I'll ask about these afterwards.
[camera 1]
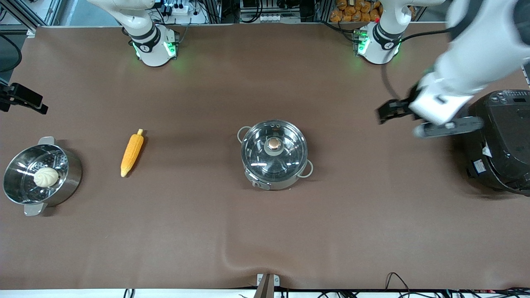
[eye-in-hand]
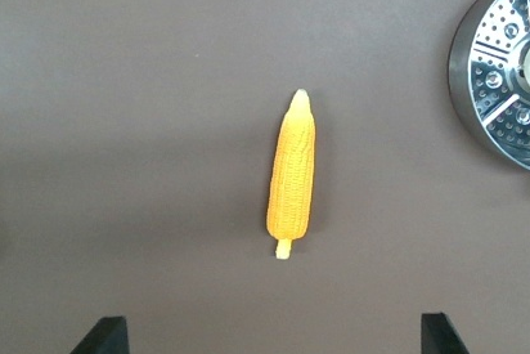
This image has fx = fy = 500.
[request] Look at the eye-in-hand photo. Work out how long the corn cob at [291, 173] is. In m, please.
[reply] The real-world length of the corn cob at [291, 173] comes to approximately 0.211 meters.
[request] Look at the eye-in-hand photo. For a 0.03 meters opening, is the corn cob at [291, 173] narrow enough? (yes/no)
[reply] No.
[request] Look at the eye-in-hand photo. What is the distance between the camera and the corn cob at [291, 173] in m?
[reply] Judging by eye, the corn cob at [291, 173] is 0.583 meters from the camera.
